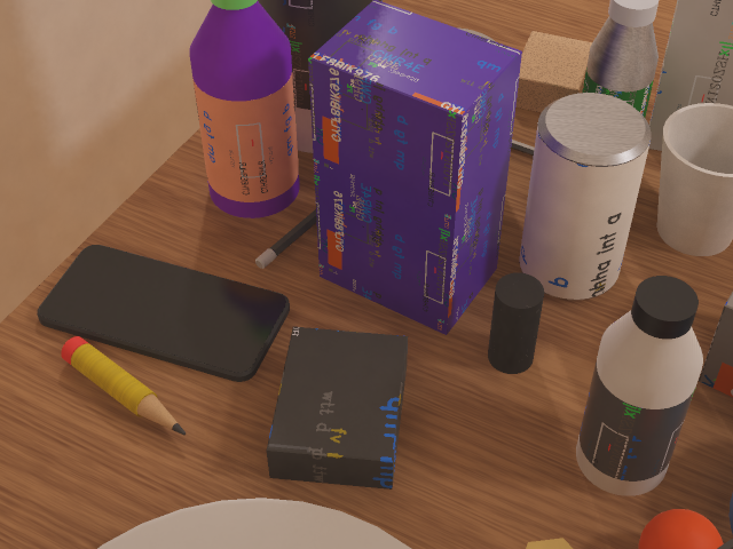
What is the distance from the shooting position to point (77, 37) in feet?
3.448

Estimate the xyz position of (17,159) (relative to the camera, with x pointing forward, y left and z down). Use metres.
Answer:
(1.037, 0.322, -0.106)

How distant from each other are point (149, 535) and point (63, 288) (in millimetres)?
201

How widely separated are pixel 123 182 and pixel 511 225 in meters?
0.576

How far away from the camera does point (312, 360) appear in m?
0.643

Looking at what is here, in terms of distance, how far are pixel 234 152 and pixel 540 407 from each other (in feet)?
0.839

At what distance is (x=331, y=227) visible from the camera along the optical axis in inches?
27.01

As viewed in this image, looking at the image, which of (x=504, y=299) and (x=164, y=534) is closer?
(x=164, y=534)

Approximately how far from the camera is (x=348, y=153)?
24.94 inches

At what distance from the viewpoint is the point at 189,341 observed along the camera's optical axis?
680 mm

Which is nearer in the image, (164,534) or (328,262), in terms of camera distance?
(164,534)

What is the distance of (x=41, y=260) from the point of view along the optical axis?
1.124 m

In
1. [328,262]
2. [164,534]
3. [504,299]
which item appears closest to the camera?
[164,534]

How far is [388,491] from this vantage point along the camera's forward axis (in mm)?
616

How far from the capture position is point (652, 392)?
1.787 ft

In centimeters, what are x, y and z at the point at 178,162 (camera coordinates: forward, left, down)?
(80.6, 13.6, -8.1)

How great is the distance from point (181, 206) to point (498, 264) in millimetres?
223
